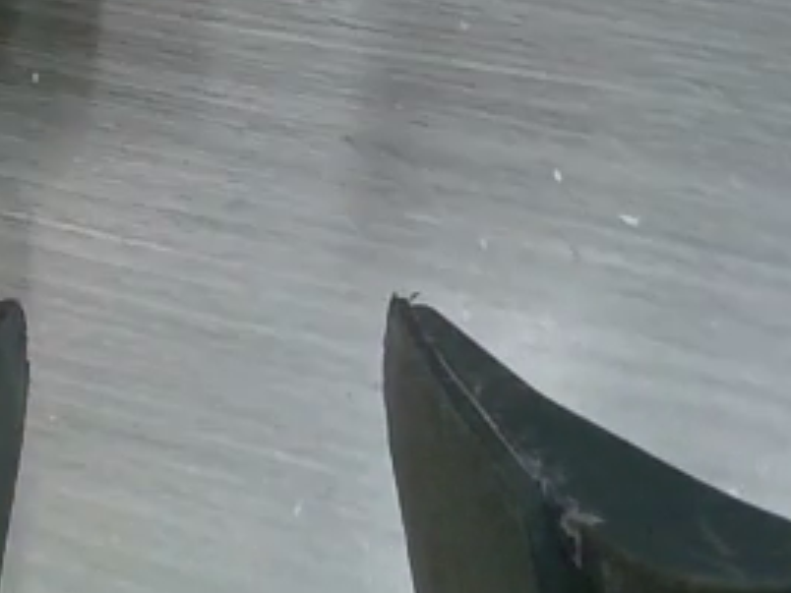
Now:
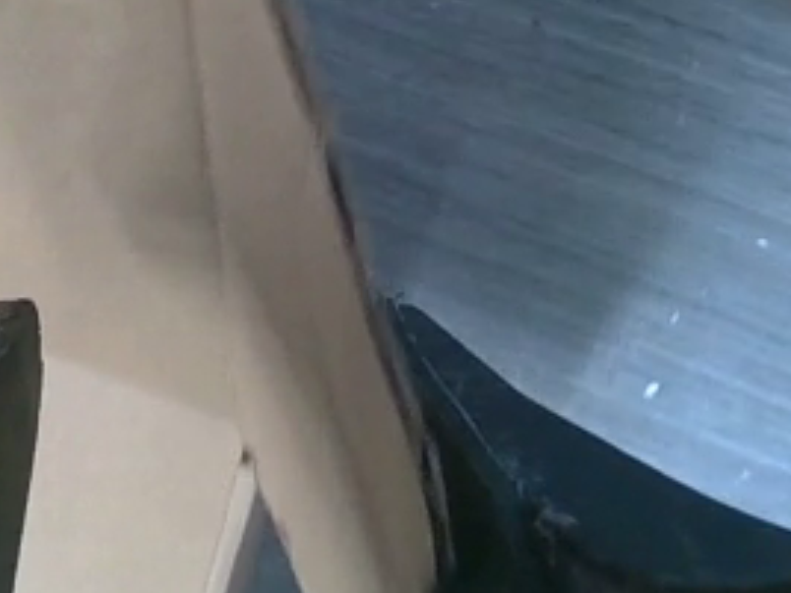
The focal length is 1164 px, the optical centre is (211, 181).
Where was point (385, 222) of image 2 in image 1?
hidden
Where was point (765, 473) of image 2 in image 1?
out of view
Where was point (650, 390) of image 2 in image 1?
hidden
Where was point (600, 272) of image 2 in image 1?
hidden
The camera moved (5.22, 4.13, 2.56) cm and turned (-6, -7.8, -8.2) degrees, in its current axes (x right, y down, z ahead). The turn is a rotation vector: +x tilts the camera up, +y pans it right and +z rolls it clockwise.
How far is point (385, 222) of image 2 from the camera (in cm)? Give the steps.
Same point in image 1: hidden, so can't triangulate
Depth by eye ≈ 28.8 cm
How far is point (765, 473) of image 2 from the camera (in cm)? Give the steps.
Same point in image 1: out of view, so can't triangulate
Depth by eye ≈ 25.5 cm
